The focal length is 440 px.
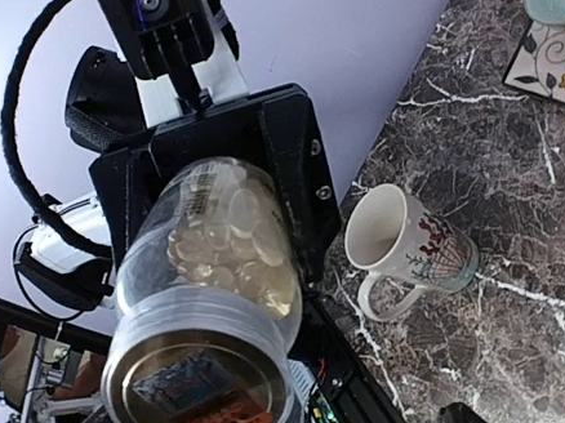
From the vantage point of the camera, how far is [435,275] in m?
0.445

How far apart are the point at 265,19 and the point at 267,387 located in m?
0.681

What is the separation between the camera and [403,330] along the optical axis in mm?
536

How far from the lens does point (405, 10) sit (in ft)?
2.388

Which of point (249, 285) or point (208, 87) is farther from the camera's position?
point (208, 87)

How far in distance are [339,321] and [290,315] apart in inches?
22.39

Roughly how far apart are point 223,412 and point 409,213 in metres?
0.356

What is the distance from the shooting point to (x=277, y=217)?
0.426 feet

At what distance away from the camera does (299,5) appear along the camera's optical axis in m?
0.676

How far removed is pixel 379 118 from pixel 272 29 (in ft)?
0.835

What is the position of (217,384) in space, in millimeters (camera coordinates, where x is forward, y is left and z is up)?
(80, 12, -33)

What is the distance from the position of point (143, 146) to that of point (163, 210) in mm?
64

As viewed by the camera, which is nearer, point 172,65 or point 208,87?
point 172,65

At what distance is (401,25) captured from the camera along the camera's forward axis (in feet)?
2.412

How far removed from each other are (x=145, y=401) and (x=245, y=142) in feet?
0.403

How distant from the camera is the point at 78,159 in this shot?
2.142 ft

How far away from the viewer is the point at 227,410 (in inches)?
3.23

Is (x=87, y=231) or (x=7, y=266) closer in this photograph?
(x=87, y=231)

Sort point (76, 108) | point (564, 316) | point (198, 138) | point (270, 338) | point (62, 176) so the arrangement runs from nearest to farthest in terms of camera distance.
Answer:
1. point (270, 338)
2. point (198, 138)
3. point (76, 108)
4. point (564, 316)
5. point (62, 176)

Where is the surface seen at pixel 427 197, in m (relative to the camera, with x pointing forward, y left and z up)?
(0.589, -0.200, 0.018)

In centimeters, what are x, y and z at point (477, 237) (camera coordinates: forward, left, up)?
(48.8, -23.1, -3.2)

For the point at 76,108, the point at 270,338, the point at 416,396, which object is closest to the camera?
the point at 270,338

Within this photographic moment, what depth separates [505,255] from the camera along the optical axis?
0.445 m
